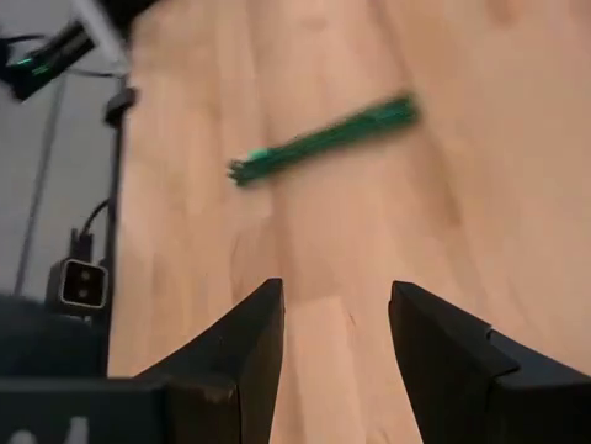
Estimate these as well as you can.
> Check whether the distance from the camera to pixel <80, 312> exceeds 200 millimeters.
Yep
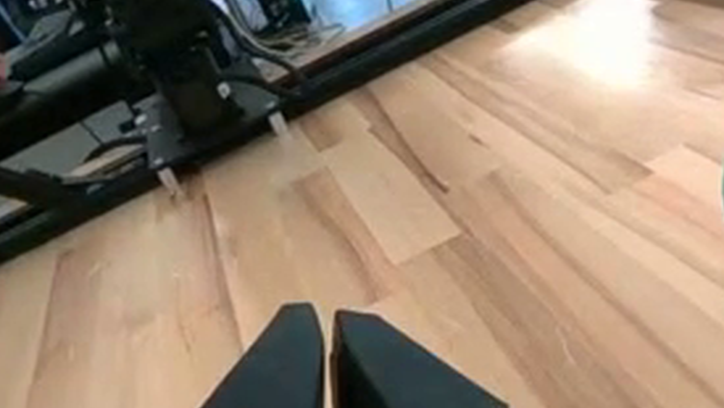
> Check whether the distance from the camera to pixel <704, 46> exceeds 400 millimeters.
Yep
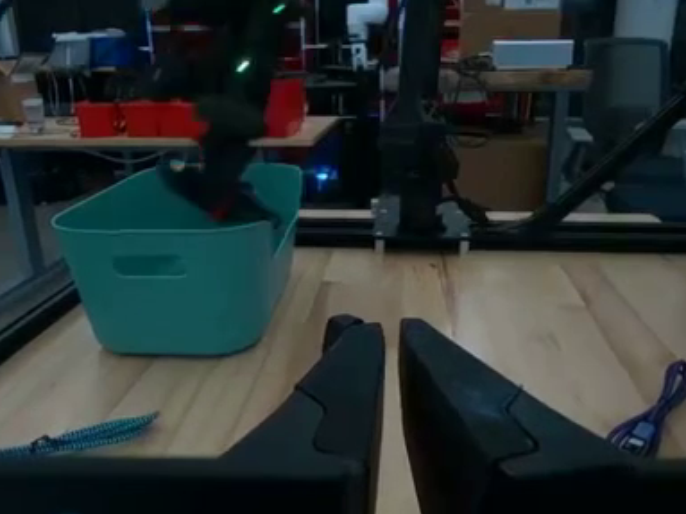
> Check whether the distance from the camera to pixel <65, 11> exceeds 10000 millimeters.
Nope
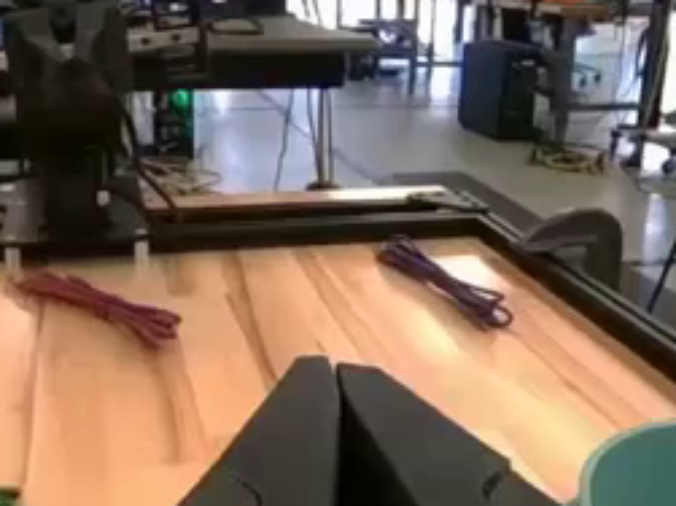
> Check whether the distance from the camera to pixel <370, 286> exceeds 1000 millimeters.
Nope
